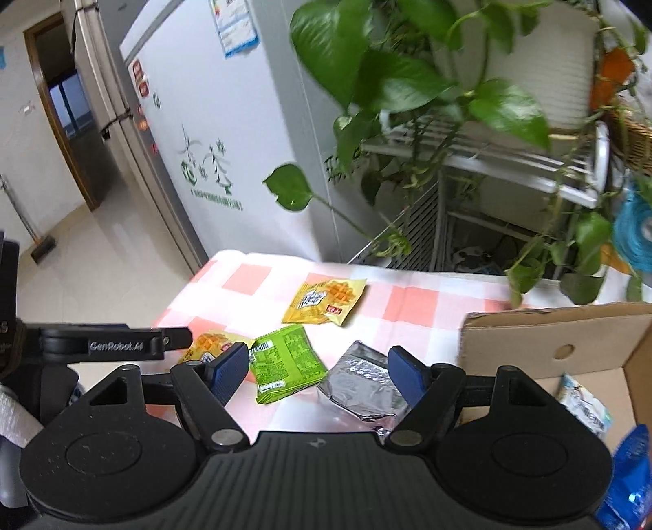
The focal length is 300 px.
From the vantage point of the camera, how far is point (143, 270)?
1.088m

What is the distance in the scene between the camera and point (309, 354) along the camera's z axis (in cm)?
28.0

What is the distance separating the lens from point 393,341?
28.7 cm

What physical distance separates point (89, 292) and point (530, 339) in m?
1.516

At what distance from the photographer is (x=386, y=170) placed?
419 mm

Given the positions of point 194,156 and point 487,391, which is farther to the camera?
point 194,156

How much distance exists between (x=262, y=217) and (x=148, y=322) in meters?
0.639

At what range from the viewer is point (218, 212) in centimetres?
56.6

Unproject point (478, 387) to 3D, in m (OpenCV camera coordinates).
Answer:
(0.049, 0.033, 0.078)

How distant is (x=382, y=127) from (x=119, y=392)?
309mm

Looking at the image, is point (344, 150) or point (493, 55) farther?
point (344, 150)

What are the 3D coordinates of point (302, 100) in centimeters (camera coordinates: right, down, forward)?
(-1.6, -19.2, 28.7)

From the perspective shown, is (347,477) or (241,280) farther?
(241,280)

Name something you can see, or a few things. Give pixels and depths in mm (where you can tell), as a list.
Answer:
- silver packet [363,383]: 224 mm
- white-blue packet [587,408]
- leafy trailing plant [408,82]: 169 mm
- green packet [285,359]: 278 mm
- cardboard box [550,338]: 168 mm
- white wire rack [489,155]

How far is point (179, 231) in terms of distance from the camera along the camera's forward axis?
81.0 centimetres

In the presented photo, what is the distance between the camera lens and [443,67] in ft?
0.548

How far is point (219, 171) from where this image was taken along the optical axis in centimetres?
45.2

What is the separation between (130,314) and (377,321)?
0.919 metres
